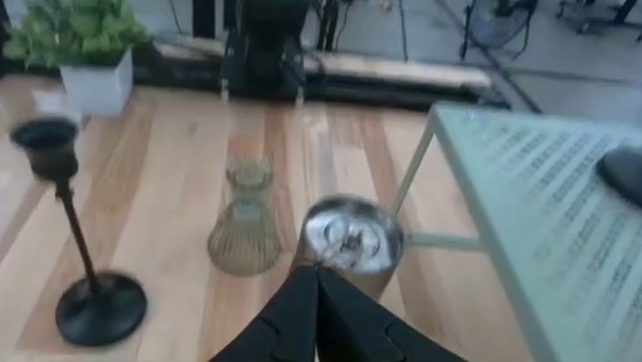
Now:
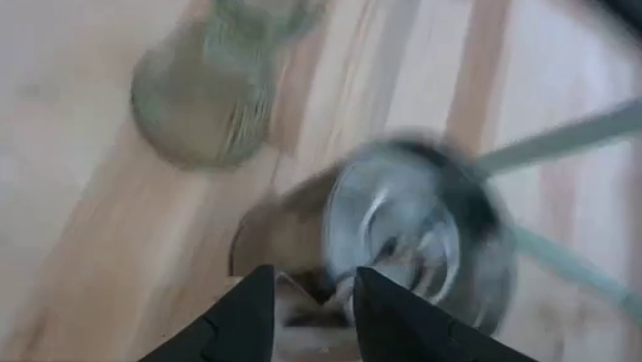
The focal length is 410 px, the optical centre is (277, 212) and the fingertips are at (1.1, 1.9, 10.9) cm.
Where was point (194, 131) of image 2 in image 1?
[244, 257]
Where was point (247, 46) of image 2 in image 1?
[252, 203]
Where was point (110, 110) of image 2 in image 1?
[202, 263]
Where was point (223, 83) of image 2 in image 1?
[248, 228]
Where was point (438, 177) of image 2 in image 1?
[348, 209]
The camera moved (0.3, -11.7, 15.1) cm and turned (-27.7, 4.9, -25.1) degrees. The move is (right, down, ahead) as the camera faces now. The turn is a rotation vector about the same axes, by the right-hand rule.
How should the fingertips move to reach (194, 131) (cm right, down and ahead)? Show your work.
In image 1: (244, 257)
Lens distortion: small
Without the rotation = (244, 257) rotated by (27.7, -4.9, 25.1) degrees = (234, 28)
Parallax in y = 28 − 131 = -103 px
Pixels from centre = 28 − 212 = -184 px
Depth = (focal length × move down − pixels from centre × move ahead) / parallax = (410 × (-11.7) − (-184) × 15.1) / (-103) = (-4797 − (-2778.4)) / (-103) = -2018.6 / (-103) = 19.6 cm
Right of the camera = (x − centre x) × depth / focal length = (194 − 277) × 19.6 / 410 = -4.0 cm
Down from the camera = (y − centre y) × depth / focal length = (131 − 212) × 19.6 / 410 = -3.9 cm
Offset = (right, down, depth) − fingertips = (-4.0, -3.9, 19.6) − (1.1, 1.9, 10.9) = (-5.1, -5.8, 8.7) cm
Between the fingers? no
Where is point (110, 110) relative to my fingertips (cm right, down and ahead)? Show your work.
In image 1: (202, 263)
Lens distortion: small
Without the rotation = (202, 263) rotated by (27.7, -4.9, 25.1) degrees = (188, 13)
Parallax in y = 13 − 110 = -97 px
Pixels from centre = 13 − 212 = -199 px
Depth = (focal length × move down − pixels from centre × move ahead) / parallax = (410 × (-11.7) − (-199) × 15.1) / (-97) = (-4797 − (-3004.9)) / (-97) = -1792.1 / (-97) = 18.5 cm
Right of the camera = (x − centre x) × depth / focal length = (110 − 277) × 18.5 / 410 = -7.5 cm
Down from the camera = (y − centre y) × depth / focal length = (110 − 212) × 18.5 / 410 = -4.6 cm
Offset = (right, down, depth) − fingertips = (-7.5, -4.6, 18.5) − (1.1, 1.9, 10.9) = (-8.6, -6.5, 7.6) cm
Between the fingers? no
